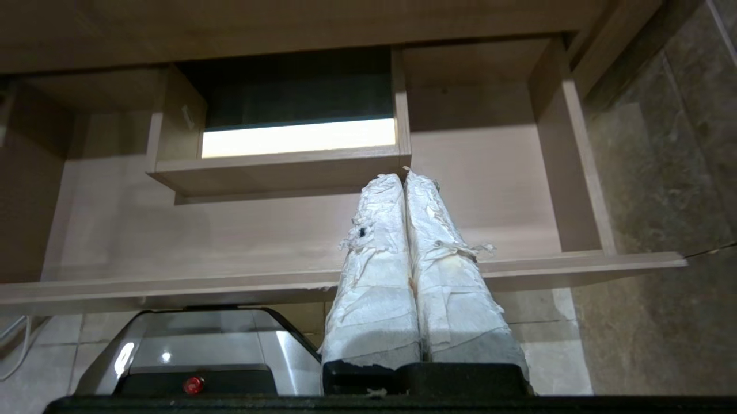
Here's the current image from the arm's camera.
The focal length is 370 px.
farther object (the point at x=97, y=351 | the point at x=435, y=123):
The point at x=97, y=351.
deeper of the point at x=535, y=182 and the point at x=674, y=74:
The point at x=535, y=182.
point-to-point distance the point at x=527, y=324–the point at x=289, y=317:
53.7 cm.
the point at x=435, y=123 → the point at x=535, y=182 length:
21.2 cm.
